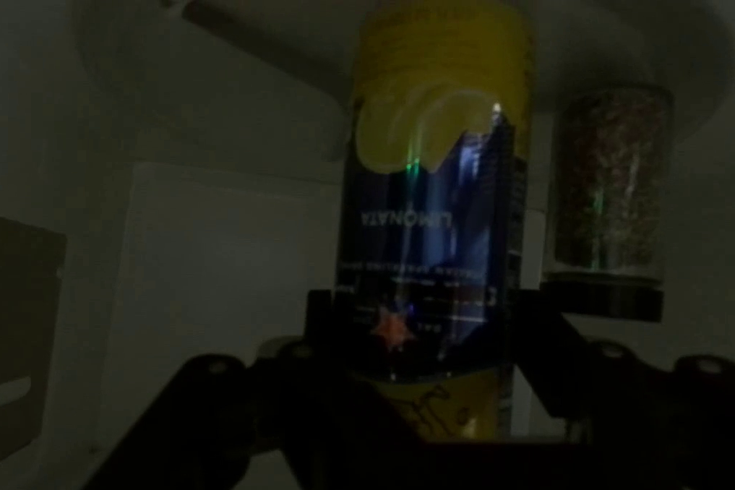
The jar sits 199 millimetres from the camera.
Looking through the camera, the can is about 143 millimetres away.
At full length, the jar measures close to 86 millimetres.
